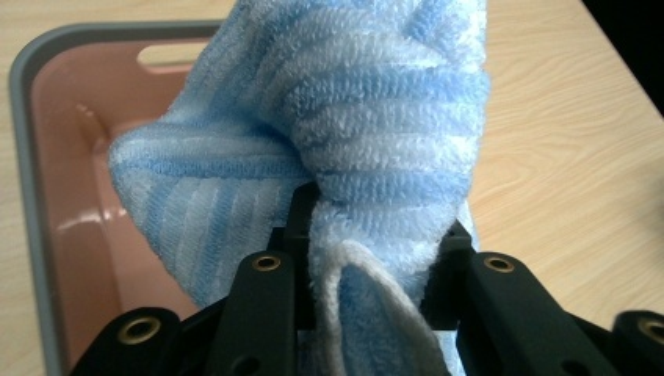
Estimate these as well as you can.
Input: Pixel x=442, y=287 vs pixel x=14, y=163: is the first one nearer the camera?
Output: Yes.
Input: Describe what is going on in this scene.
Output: A black gripper is holding up a fluffy blue and white striped cloth with a pale loop on it. Behind it, a pinkish-brown plastic bin with a grey rim sits on a light wood-grain surface.
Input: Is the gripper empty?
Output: No, it isn't.
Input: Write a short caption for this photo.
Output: Gripper lifting a striped blue cloth beside a bin
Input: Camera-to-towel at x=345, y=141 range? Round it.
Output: 8 centimetres.
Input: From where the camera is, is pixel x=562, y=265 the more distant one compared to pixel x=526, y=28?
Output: No.
